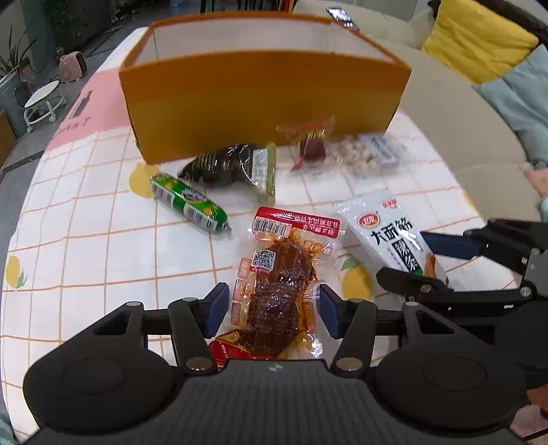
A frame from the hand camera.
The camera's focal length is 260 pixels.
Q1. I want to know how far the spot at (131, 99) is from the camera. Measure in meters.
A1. 0.175

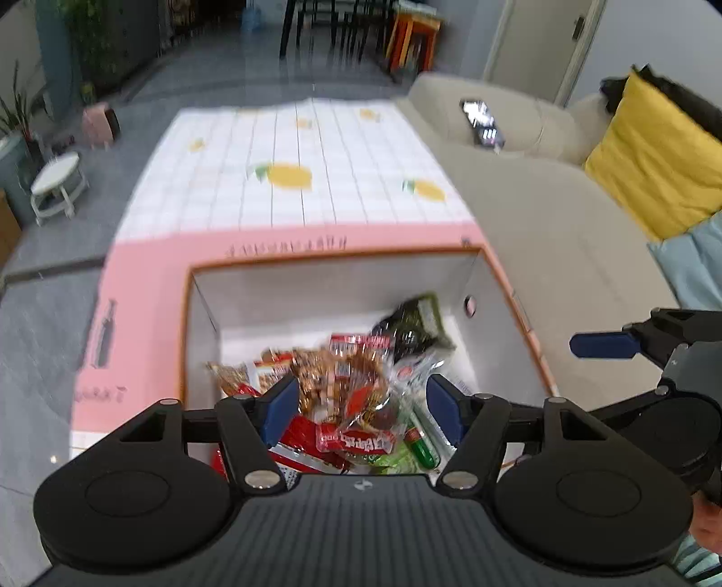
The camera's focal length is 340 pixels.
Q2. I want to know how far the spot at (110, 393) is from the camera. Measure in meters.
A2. 0.294

